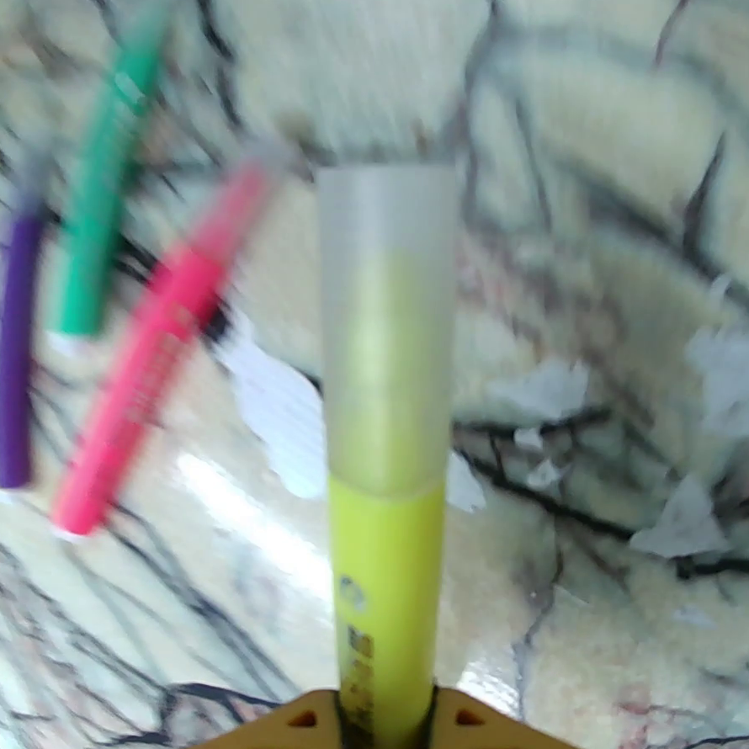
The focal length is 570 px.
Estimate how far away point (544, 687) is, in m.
0.13
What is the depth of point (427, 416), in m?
0.06
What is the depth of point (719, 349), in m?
0.11
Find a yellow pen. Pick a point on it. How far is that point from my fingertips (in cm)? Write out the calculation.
Where the fingertips would meet: pixel (401, 673), depth ≈ 9.0 cm
Yellow pen: pixel (387, 219), depth ≈ 5.4 cm
Ahead = object depth - fingertip depth = 5.4 - 9.0 = -3.6 cm
Right of the fingertips ≈ -0.2 cm
Down from the fingertips ≈ -6.6 cm
Straight-line distance = sqrt(ahead^2 + right^2 + down^2) = sqrt((-3.6)^2 + (-0.2)^2 + (-6.6)^2) = 7.5 cm
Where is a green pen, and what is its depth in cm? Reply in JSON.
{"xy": [95, 204], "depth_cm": 14.0}
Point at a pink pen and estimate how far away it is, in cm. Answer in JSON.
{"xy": [182, 296], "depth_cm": 13.3}
